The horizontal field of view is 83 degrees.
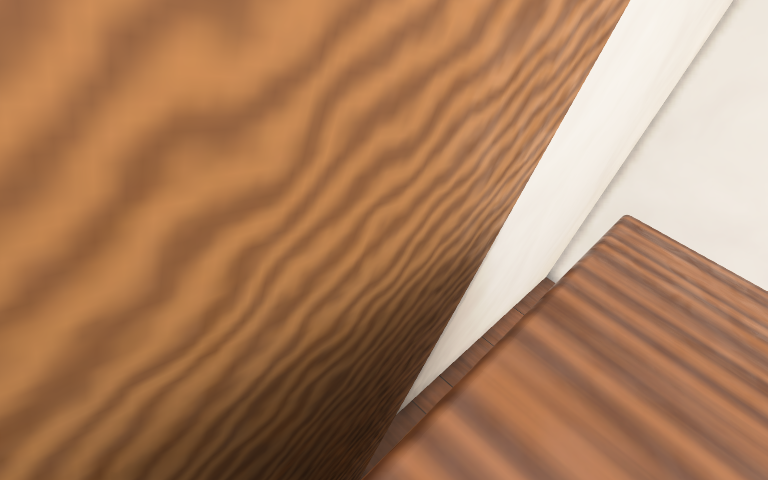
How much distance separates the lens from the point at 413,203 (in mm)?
329

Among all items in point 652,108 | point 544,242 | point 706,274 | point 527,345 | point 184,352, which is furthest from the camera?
point 652,108

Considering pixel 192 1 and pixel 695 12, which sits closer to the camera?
pixel 192 1

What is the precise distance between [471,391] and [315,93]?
0.517ft

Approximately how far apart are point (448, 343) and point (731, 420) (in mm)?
829

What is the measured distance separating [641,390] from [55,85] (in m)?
0.309

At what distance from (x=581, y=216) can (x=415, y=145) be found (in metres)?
1.569

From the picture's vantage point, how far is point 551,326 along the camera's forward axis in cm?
28.3

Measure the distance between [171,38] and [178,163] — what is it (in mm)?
44

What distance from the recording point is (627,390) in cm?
25.5

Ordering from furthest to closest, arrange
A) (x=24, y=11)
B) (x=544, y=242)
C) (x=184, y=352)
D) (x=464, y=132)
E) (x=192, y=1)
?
(x=544, y=242), (x=464, y=132), (x=184, y=352), (x=192, y=1), (x=24, y=11)

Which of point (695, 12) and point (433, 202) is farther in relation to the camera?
point (695, 12)

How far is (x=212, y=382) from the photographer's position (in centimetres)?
26.0

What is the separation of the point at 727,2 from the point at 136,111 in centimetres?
176.6

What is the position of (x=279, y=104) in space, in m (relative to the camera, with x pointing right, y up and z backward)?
(-0.043, 0.055, -0.177)

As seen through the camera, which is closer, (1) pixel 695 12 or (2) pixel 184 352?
(2) pixel 184 352

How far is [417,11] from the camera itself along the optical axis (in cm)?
20.8

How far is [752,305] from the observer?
43.2 cm

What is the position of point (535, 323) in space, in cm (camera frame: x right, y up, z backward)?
(9.8, -5.4, -28.0)

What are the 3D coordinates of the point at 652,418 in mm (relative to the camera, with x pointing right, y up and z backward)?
(149, -99, -242)

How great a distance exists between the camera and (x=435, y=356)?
1047mm

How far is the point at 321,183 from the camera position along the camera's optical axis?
0.229 m

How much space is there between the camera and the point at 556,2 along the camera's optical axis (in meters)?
0.316
